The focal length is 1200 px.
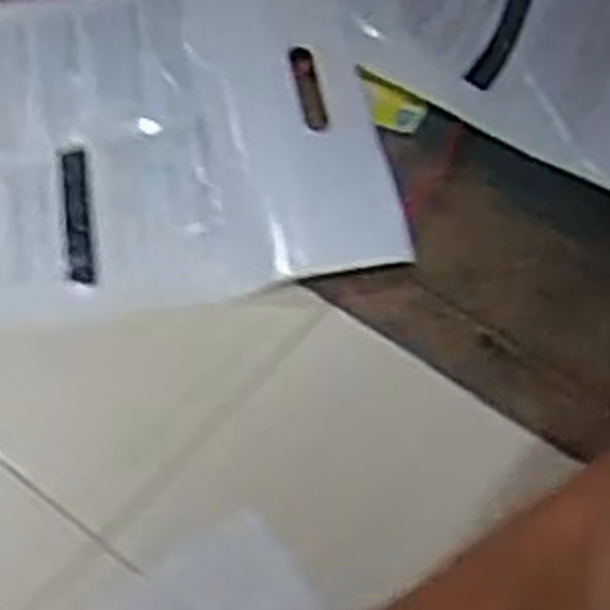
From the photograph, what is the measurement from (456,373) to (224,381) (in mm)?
147

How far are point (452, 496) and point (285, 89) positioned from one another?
12.89 inches

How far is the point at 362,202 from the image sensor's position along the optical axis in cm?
82.0

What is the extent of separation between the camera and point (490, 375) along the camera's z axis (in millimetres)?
763

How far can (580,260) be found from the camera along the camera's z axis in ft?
2.65

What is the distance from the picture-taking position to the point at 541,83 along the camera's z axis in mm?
847

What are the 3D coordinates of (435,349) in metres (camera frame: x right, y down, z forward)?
(0.084, 0.028, 0.773)

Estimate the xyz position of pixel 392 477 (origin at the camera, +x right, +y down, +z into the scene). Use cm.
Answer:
(5.2, 10.1, 71.2)

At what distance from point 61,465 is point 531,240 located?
13.50 inches

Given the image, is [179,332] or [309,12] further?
[309,12]

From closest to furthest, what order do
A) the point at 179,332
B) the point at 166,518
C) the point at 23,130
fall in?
the point at 166,518 → the point at 179,332 → the point at 23,130

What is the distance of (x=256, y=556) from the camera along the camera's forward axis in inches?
26.80

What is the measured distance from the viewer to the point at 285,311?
78.0cm

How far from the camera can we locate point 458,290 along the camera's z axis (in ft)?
2.61

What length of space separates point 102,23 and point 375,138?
23.9 centimetres

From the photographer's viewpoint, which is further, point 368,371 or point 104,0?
point 104,0

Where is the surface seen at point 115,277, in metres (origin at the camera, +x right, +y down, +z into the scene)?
(-0.125, -0.018, 0.802)

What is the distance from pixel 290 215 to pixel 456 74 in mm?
173

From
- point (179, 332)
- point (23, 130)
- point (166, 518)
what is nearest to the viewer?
point (166, 518)

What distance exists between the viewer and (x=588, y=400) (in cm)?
74.9

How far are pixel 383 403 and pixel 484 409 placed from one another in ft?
0.21

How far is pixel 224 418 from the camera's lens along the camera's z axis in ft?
2.41
